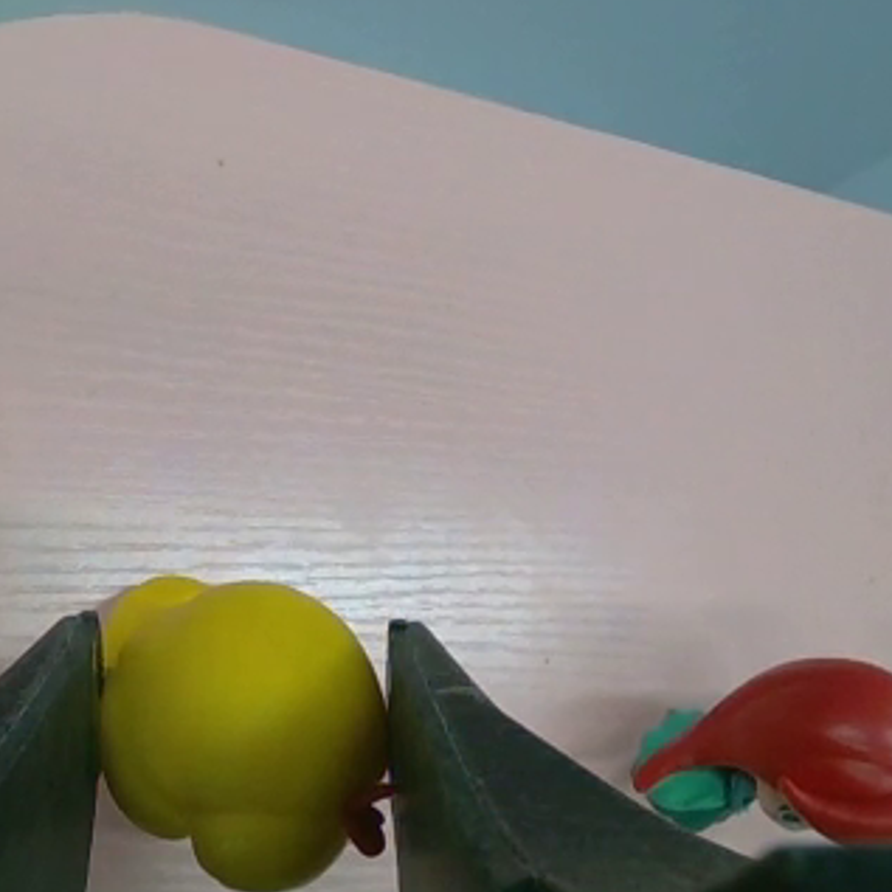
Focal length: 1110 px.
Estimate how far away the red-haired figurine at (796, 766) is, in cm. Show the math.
Physical size: about 2.8 cm
Edge pixels: (796, 662), (796, 825)
Size in pixels = 825 - 662 = 163 px
Distance = focal length * physical size / size in pixels = 1110 * 2.8 / 163 = 19.1 cm
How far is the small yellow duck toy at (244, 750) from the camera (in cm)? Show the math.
Physical size: about 3.7 cm
Edge pixels: (241, 890), (249, 583)
Size in pixels = sqrt((249 - 241)^2 + (890 - 583)^2) = 307 px
Distance = focal length * physical size / size in pixels = 1110 * 3.7 / 307 = 13.4 cm
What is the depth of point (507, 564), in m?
0.217
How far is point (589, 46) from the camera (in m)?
0.643
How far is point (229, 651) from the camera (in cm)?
13.1
